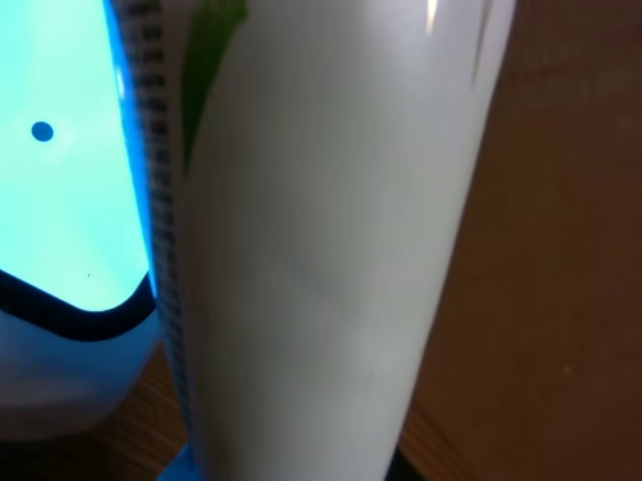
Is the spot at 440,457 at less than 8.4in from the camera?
no
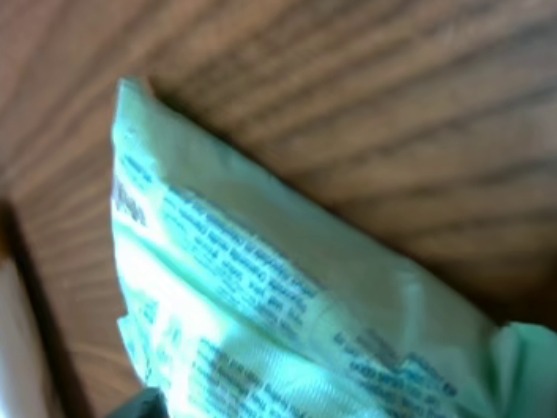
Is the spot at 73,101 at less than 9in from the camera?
yes
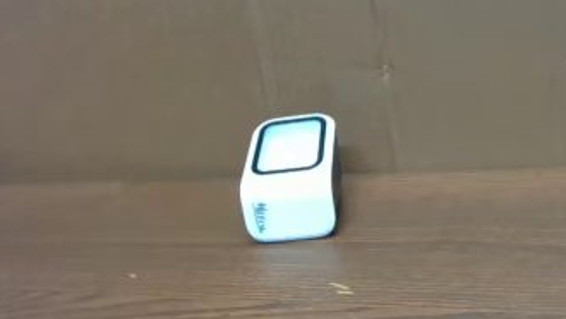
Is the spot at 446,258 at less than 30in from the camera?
yes
